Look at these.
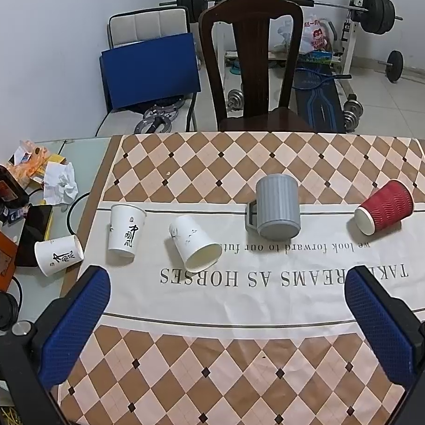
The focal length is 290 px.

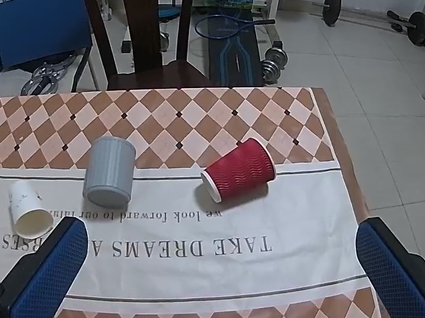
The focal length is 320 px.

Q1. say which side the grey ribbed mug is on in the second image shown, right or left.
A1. left

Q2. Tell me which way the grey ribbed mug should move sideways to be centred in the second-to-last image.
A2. left

